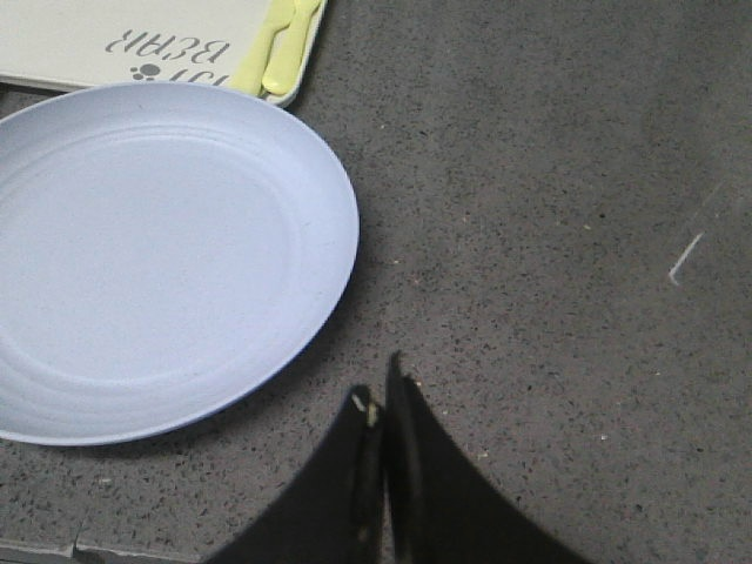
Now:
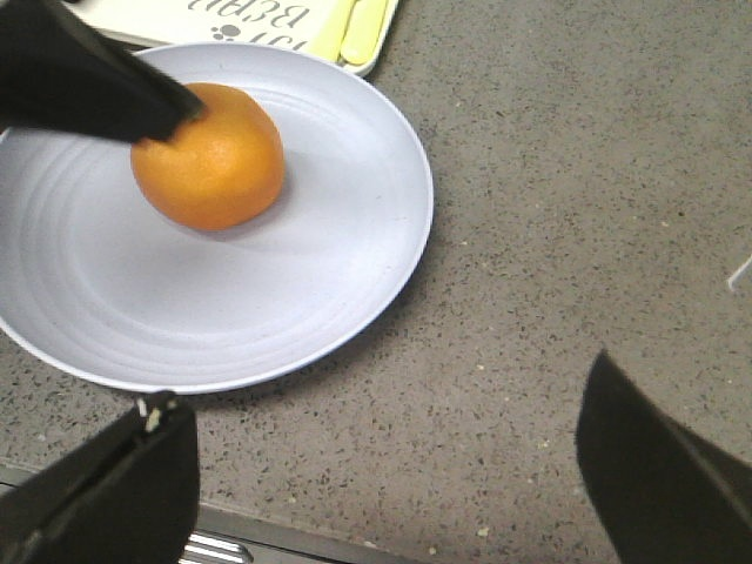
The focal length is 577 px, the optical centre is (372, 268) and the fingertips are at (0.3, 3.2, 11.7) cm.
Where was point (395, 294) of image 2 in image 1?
[325, 319]
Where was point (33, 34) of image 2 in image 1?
out of view
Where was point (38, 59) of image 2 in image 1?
out of view
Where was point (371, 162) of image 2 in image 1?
[298, 190]
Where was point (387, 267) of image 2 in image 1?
[318, 293]
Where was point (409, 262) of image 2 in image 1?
[337, 287]
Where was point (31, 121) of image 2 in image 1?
out of view
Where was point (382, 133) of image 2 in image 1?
[306, 161]
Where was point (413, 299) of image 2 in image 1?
[348, 322]
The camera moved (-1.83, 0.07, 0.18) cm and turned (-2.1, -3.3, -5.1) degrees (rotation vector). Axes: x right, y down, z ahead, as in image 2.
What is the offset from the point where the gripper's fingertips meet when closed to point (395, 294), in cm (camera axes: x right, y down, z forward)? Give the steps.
Same point in image 1: (325, 319)
Lens distortion: small
With the camera's turn undone = (325, 319) rotated by (2.1, 3.3, 5.1) degrees = (355, 295)
Disparity in x = 355 − 395 = -40 px
Pixels from centre = 355 − 372 = -17 px
Depth = (focal length × move right − pixels from centre × move ahead) / disparity = (577 × (-1.83) − (-17) × 0.18) / (-40) = (-1055.91 − (-3.06)) / (-40) = -1052.85 / (-40) = 26.3 cm
Right of the camera = (x − centre x) × depth / focal length = (395 − 372) × 26.3 / 577 = 1.0 cm
Down from the camera = (y − centre y) × depth / focal length = (294 − 268) × 26.3 / 577 = 1.2 cm
From the fingertips = (right, down, depth) − fingertips = (1.0, 1.2, 26.3) − (0.3, 3.2, 11.7) = (0.7, -2.0, 14.6) cm
Between the fingers? no
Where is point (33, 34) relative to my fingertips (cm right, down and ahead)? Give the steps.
Same point in image 1: out of view, so can't triangulate
Depth by eye ≈ 16.7 cm
Right of the camera = (x − centre x) × depth / focal length = (33 − 372) × 16.7 / 577 = -9.8 cm
Down from the camera = (y − centre y) × depth / focal length = (34 − 268) × 16.7 / 577 = -6.8 cm
From the fingertips = (right, down, depth) − fingertips = (-9.8, -6.8, 16.7) − (0.3, 3.2, 11.7) = (-10.1, -10.0, 5.0) cm
Between the fingers? no
